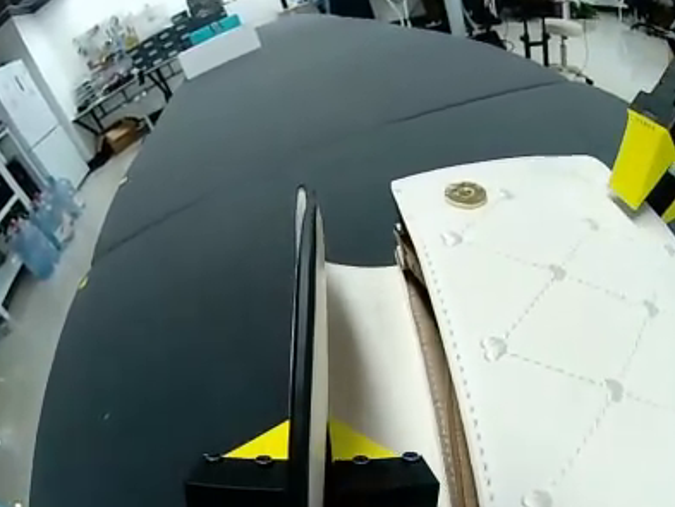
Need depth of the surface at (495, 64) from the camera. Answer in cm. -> 48.4
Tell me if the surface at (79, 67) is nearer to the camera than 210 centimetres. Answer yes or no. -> No.
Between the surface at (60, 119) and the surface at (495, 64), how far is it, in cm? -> 496.9
